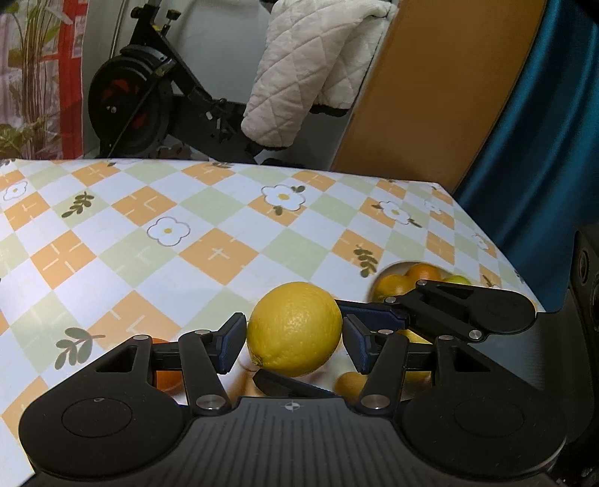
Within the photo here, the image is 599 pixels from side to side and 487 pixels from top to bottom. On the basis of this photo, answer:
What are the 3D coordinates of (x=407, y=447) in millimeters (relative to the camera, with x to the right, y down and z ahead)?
(23, 39, 42)

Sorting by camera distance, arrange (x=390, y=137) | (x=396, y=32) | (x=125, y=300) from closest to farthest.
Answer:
(x=125, y=300)
(x=396, y=32)
(x=390, y=137)

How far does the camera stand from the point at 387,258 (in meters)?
0.325

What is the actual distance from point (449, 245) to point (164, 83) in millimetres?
1021

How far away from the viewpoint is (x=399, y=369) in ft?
0.245

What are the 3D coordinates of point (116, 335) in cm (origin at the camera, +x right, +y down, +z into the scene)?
(-12.9, 6.0, 17.0)

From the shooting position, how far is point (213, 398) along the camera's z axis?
0.196ft

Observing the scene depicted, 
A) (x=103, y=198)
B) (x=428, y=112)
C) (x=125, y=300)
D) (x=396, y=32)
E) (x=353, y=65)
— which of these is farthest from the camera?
(x=353, y=65)

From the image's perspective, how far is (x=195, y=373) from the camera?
7.2cm

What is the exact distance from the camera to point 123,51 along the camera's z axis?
700mm

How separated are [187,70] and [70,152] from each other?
500 millimetres

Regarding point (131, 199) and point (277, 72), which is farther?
point (277, 72)

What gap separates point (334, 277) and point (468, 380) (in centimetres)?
21.9

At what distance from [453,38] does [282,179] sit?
48.1cm

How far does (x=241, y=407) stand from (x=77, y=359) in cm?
17.2

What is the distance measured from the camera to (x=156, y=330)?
18.5 cm

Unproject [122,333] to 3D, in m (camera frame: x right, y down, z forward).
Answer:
(-0.125, 0.058, 0.173)

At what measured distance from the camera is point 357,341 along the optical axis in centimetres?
11.7

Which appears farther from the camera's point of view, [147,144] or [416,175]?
[147,144]

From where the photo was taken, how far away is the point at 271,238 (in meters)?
0.291

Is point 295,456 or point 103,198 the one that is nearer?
point 295,456

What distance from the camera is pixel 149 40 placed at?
0.691 metres

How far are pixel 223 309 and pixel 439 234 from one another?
35.8 cm
